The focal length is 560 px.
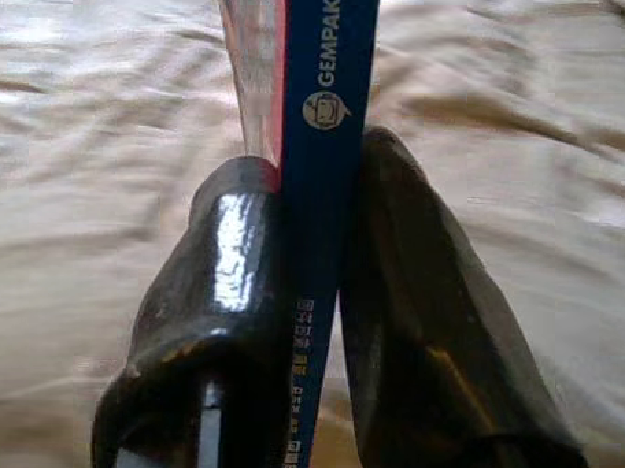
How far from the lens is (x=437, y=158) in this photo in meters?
0.30

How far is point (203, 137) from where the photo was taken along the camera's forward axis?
317mm

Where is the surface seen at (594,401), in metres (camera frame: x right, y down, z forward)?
(0.108, 0.065, 0.213)

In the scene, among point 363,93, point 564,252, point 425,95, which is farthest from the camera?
point 425,95

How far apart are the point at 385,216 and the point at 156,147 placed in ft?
0.88

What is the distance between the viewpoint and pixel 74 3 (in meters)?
0.43

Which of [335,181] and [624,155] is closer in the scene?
[335,181]

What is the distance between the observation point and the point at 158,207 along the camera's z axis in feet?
0.92

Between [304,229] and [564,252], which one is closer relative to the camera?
[304,229]

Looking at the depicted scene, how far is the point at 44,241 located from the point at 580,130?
29.4 cm

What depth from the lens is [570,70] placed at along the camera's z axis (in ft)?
1.16

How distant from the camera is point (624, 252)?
0.833 feet

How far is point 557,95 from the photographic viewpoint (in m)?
0.34

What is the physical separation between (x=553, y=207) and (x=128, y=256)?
20.9 cm

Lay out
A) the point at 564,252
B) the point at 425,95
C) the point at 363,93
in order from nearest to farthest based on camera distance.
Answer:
the point at 363,93 < the point at 564,252 < the point at 425,95

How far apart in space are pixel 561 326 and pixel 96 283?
207 mm

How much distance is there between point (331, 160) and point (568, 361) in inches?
7.46

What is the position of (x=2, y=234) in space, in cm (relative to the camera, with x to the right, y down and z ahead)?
(-15.9, 0.0, 27.3)

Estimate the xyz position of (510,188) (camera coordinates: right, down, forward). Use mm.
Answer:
(101, -24, 284)

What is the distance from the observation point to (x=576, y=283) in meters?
0.24

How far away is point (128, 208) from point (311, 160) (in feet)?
0.75

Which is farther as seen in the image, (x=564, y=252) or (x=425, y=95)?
(x=425, y=95)

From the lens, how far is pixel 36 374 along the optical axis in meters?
0.23
